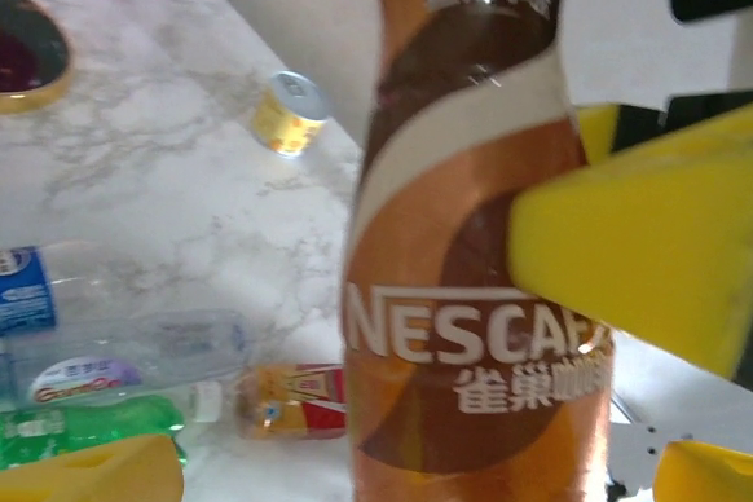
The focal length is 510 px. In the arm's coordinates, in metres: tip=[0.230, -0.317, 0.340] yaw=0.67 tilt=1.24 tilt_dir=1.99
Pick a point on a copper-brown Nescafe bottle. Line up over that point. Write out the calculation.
Copper-brown Nescafe bottle: at (479, 322)
Spot straight below the gripper: (417, 464)
Gap right in the picture ≈ -0.006 m, ignoring height (the point only appears right of the landing spot because of the viewpoint)
Gap up in the picture ≈ 0.016 m
Picture right, in the arm's axes = (cos(yaw), sin(yaw)) = (cos(0.67), sin(0.67)) = (0.784, 0.621)
Picture up, in the arm's axes = (-sin(yaw), cos(yaw)) = (-0.621, 0.784)
Move = gap right × picture right + gap up × picture up = -0.006 × (0.784, 0.621) + 0.016 × (-0.621, 0.784) = (-0.015, 0.009) m
New position = tip + move = (0.230, -0.317) + (-0.015, 0.009) = (0.215, -0.308) m
Distance to move = √((-0.015)² + 0.009²) = 0.017 m
Lined up before the move (within 0.02 m)? 0.017 < 0.02, so yes
